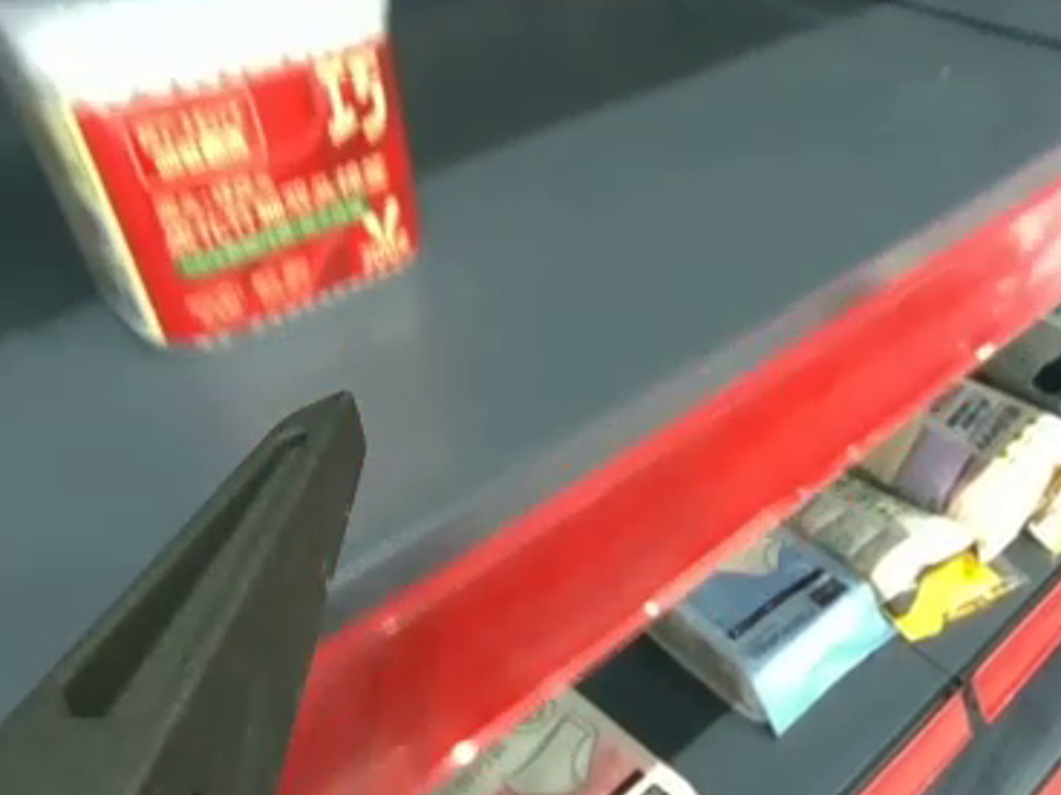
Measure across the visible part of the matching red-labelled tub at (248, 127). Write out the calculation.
Physical size ≈ 8.4 cm
Edge pixels: (43, 156), (400, 106)
Size in the image = √((400 − 43)² + (156 − 106)²) = 360 px
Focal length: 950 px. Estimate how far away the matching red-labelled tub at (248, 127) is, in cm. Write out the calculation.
Distance from the camera = focal length × physical size ÷ size in the image = 950 × 8.4 ÷ 360 = 22.2 cm
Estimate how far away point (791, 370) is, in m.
0.252
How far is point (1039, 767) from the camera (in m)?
1.018
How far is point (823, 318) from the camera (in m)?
0.260
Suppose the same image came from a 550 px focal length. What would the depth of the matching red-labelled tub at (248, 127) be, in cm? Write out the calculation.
Distance from the camera = focal length × physical size ÷ size in the image = 550 × 8.4 ÷ 360 = 12.8 cm
